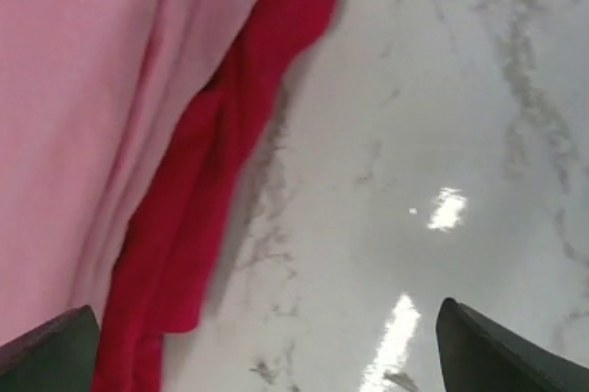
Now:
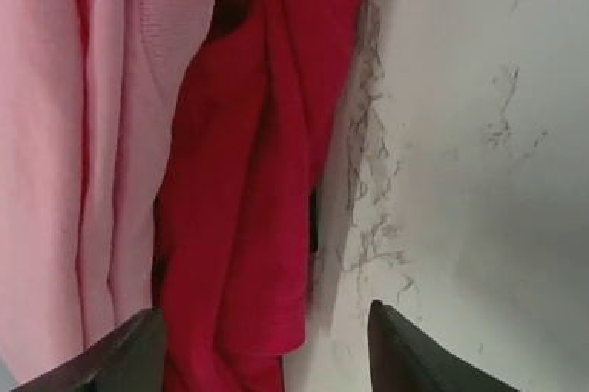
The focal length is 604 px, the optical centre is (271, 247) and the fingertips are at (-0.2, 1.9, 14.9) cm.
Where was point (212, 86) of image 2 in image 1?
[190, 124]
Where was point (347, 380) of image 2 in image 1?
[228, 353]
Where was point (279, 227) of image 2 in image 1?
[206, 231]
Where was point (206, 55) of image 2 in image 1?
[191, 102]
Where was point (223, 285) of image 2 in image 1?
[157, 272]
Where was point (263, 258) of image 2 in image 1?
[189, 253]
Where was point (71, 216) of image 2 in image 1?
[90, 201]
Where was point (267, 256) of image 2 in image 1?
[191, 255]
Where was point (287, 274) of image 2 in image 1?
[203, 267]
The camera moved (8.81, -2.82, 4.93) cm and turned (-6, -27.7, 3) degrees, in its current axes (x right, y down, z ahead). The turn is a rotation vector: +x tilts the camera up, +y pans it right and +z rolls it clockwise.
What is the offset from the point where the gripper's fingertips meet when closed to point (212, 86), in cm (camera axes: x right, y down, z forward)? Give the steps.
In image 1: (190, 124)
Lens distortion: small
Corrected for the turn = (190, 124) rotated by (6, 27.7, -3) degrees = (485, 43)
Disparity in x = 485 − 212 = 273 px
Pixels from centre = 485 − 271 = 214 px
Depth = (focal length × move right − pixels from centre × move ahead) ÷ disparity = (604 × 8.81 − 214 × 4.93) ÷ 273 = (5321.24 − 1055.02) ÷ 273 = 4266.22 ÷ 273 = 15.6 cm
Right of the camera = (x − centre x) × depth ÷ focal length = (212 − 271) × 15.6 ÷ 604 = -1.5 cm
Down from the camera = (y − centre y) × depth ÷ focal length = (86 − 247) × 15.6 ÷ 604 = -4.2 cm
From the fingertips = (right, down, depth) − fingertips = (-1.5, -4.2, 15.6) − (-0.2, 1.9, 14.9) = (-1.3, -6.1, 0.7) cm
Between the fingers? no
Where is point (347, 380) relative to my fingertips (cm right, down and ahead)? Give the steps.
In image 1: (228, 353)
Lens distortion: small
Corrected for the turn = (228, 353) rotated by (6, 27.7, -3) degrees = (538, 288)
Disparity in x = 538 − 347 = 191 px
Pixels from centre = 538 − 271 = 267 px
Depth = (focal length × move right − pixels from centre × move ahead) ÷ disparity = (604 × 8.81 − 267 × 4.93) ÷ 191 = (5321.24 − 1316.31) ÷ 191 = 4004.93 ÷ 191 = 21.0 cm
Right of the camera = (x − centre x) × depth ÷ focal length = (347 − 271) × 21.0 ÷ 604 = 2.6 cm
Down from the camera = (y − centre y) × depth ÷ focal length = (380 − 247) × 21.0 ÷ 604 = 4.6 cm
From the fingertips = (right, down, depth) − fingertips = (2.6, 4.6, 21.0) − (-0.2, 1.9, 14.9) = (2.8, 2.7, 6.1) cm
Between the fingers? no
